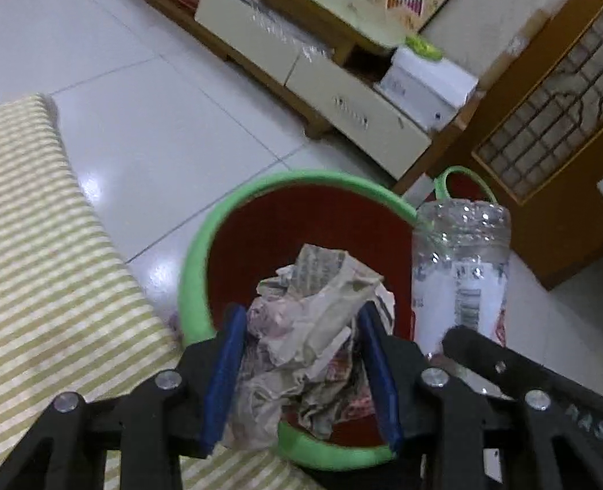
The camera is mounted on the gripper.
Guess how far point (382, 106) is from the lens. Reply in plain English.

Looking through the camera, point (382, 106) is about 36.8 inches away.

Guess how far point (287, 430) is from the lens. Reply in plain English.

Looking through the camera, point (287, 430) is about 6.9 inches away.

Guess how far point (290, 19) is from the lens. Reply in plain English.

Looking through the camera, point (290, 19) is about 37.8 inches away.

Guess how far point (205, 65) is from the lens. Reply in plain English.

Looking through the camera, point (205, 65) is about 43.6 inches away.

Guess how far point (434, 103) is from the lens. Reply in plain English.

Looking through the camera, point (434, 103) is about 35.5 inches away.

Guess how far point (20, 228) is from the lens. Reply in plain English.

Looking through the camera, point (20, 228) is about 7.6 inches away.

